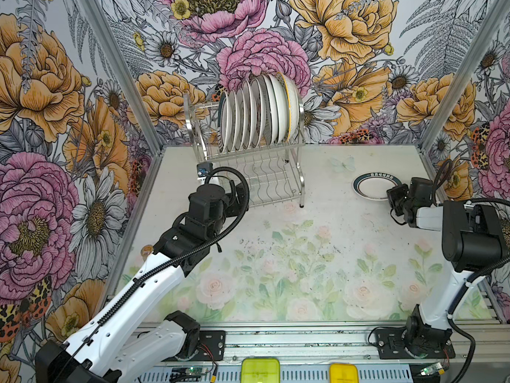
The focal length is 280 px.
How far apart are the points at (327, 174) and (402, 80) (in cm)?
44.6
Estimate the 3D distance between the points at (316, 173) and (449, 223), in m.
0.615
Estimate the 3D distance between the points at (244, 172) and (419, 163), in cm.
73.4
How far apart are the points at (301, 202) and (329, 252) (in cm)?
20.1
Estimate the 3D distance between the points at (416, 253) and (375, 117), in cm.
55.4
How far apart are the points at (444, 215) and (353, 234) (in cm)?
41.2
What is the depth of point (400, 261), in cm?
91.2
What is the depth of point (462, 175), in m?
1.044
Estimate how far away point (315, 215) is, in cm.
102.3
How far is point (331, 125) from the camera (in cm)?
120.3
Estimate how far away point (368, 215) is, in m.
1.023
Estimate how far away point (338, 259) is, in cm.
92.2
